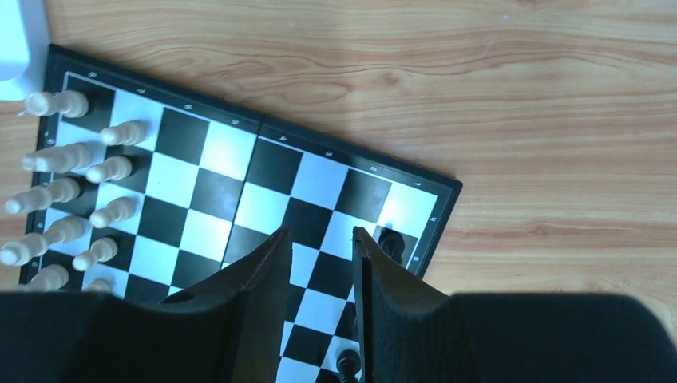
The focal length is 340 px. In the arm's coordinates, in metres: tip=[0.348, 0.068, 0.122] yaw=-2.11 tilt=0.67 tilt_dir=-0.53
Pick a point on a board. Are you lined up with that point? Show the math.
Board: at (238, 175)
Spot straight below the gripper: (328, 192)
Offset right in the picture ≈ -0.062 m
Offset up in the picture ≈ 0.012 m
Picture right, in the arm's axes = (cos(yaw), sin(yaw)) = (cos(-2.11), sin(-2.11)) = (-0.513, -0.858)
Picture up, in the arm's axes = (-sin(yaw), cos(yaw)) = (0.858, -0.513)
Move = offset right × picture right + offset up × picture up = -0.062 × (-0.513, -0.858) + 0.012 × (0.858, -0.513) = (0.042, 0.047) m
Target = tip + move = (0.348, 0.068) + (0.042, 0.047) = (0.390, 0.115) m
Length of the move = √(0.042² + 0.047²) = 0.063 m
Lined up (within 0.02 m)? 0.063 ≥ 0.02, so no
